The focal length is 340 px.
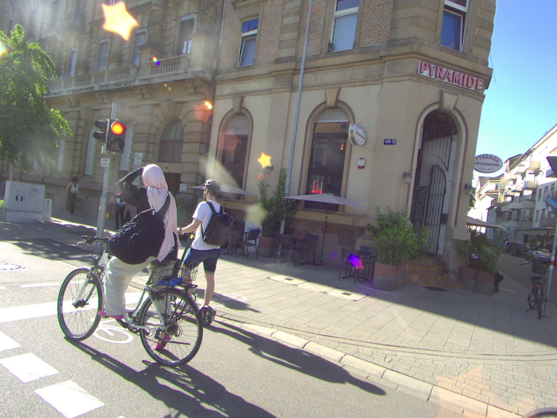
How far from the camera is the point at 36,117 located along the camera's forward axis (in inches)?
556

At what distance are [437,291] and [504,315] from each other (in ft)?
5.91

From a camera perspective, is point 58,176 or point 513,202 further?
point 513,202

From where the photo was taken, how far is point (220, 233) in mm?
4625

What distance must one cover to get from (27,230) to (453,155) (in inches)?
533

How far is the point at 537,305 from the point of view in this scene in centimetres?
791

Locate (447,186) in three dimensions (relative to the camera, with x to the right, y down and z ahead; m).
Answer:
(5.26, -0.66, 10.46)

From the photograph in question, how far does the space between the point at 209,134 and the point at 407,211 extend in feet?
27.9

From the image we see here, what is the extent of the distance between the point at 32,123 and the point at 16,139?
817 millimetres

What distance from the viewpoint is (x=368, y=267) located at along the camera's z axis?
9.66 meters

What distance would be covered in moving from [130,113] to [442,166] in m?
14.5

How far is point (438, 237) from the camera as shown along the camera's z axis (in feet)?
34.7

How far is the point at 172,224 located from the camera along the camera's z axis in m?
3.41

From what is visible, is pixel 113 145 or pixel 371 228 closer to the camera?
pixel 113 145

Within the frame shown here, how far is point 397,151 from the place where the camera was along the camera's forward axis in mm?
9695

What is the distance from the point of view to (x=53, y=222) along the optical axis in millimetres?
14968

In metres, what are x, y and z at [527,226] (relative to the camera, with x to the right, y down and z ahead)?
(34.90, 2.35, 46.35)

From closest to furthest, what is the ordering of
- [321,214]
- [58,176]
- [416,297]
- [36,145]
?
[416,297], [321,214], [36,145], [58,176]

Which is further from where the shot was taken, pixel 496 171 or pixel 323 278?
pixel 496 171

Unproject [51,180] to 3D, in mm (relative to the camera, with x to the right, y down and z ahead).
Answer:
(-13605, -1618, 21432)

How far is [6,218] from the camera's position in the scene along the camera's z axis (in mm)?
13211

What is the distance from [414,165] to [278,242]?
480cm

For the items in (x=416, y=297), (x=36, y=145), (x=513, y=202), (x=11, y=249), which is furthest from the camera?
(x=513, y=202)
